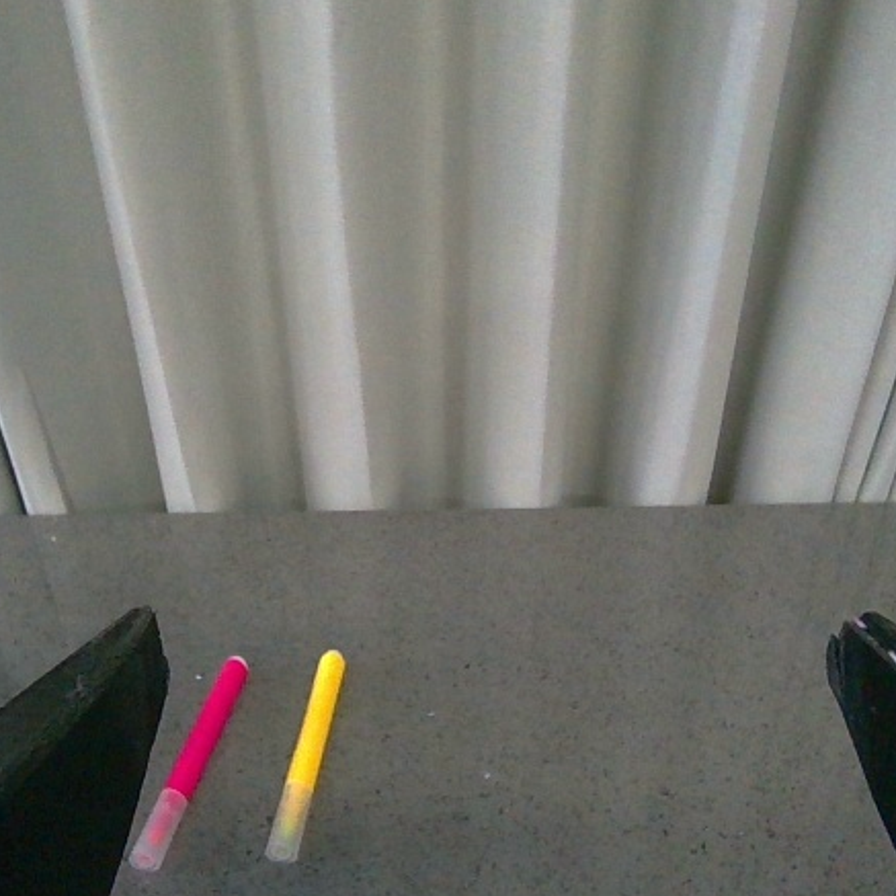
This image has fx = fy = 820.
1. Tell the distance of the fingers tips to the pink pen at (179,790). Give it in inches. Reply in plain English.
Measured from the fingertips, the pink pen at (179,790) is 14.6 in away.
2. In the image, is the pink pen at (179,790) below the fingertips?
Yes.
